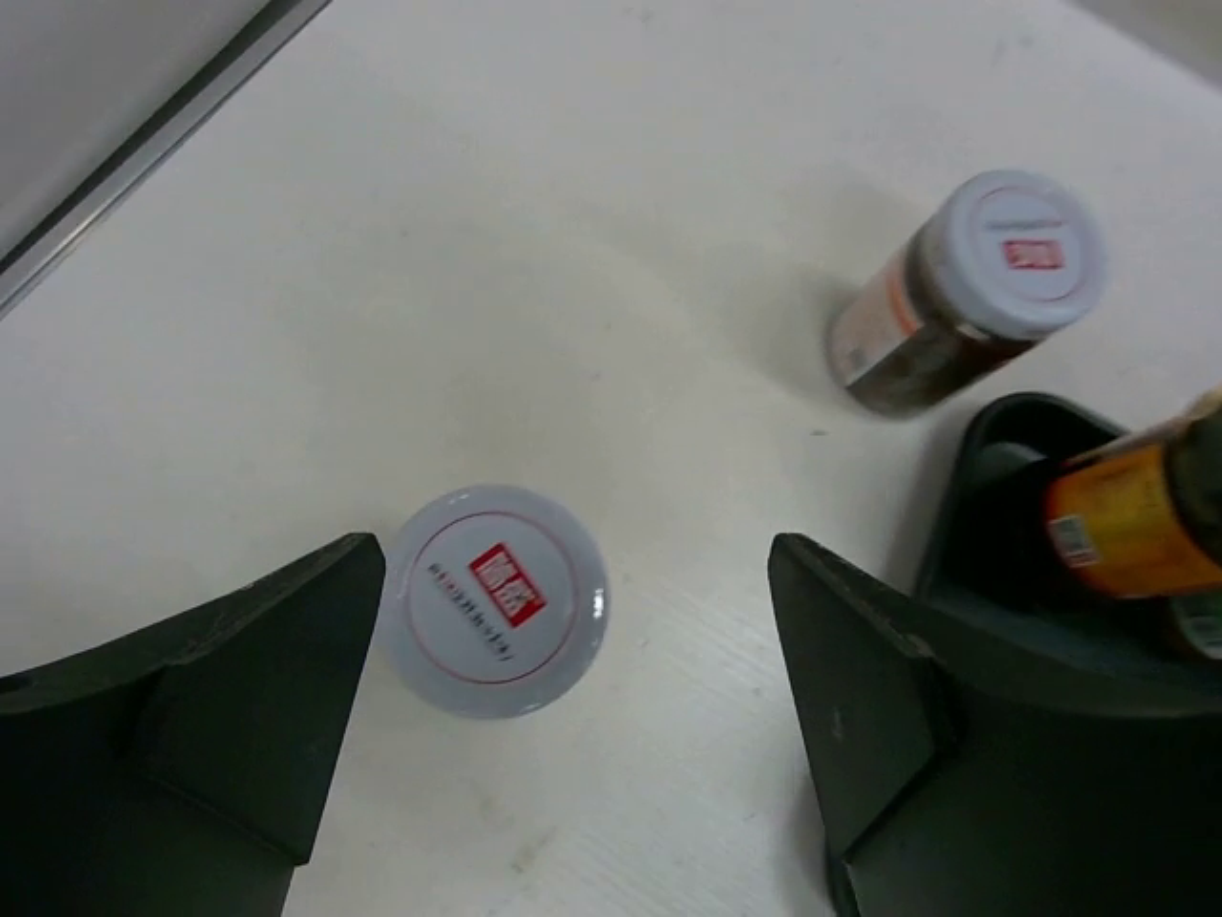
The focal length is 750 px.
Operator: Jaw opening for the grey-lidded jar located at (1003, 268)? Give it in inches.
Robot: 2.2in.
